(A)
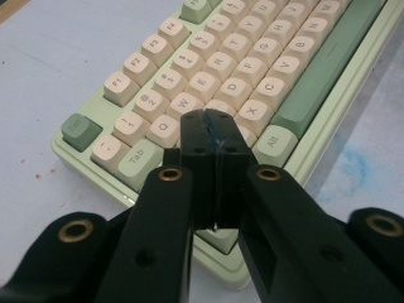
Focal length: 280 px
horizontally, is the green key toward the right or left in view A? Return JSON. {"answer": "left"}
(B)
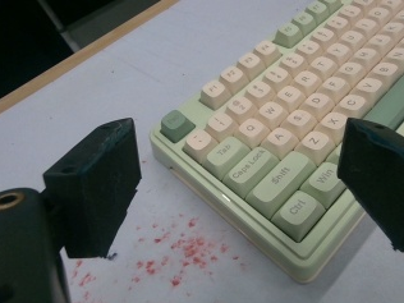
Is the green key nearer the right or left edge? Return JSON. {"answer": "right"}
